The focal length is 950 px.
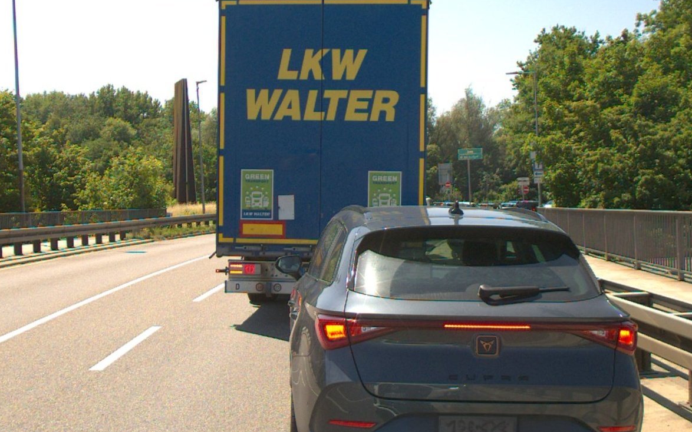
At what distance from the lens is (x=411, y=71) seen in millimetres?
11500

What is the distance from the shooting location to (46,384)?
764cm

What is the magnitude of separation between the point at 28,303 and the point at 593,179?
3978 centimetres

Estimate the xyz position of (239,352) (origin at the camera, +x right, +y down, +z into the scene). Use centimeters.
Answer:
(-105, 129, 941)

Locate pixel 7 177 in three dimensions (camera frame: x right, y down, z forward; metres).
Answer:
(-12.20, -1.32, 33.55)

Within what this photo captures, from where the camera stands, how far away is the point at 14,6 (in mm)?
31621

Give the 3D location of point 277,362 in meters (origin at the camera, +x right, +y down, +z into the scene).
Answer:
(-0.64, 1.30, 8.88)

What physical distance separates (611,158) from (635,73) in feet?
29.7

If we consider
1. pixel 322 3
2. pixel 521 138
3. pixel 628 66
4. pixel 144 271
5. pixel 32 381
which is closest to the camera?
pixel 32 381

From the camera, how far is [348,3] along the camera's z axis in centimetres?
1145

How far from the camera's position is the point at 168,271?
19.9m

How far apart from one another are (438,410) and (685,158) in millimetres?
43182

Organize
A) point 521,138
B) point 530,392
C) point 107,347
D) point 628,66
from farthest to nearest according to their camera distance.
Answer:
1. point 521,138
2. point 628,66
3. point 107,347
4. point 530,392

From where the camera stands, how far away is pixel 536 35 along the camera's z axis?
7165cm

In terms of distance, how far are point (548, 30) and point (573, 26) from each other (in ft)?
6.11

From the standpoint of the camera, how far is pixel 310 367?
15.4ft

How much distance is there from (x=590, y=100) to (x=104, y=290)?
37.3 metres

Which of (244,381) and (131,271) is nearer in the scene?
(244,381)

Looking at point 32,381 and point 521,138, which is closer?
point 32,381

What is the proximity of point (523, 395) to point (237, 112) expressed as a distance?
7.93 m

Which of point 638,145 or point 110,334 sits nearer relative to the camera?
point 110,334

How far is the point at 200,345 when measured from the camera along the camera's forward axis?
32.3 ft

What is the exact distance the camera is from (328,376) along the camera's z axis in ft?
14.3
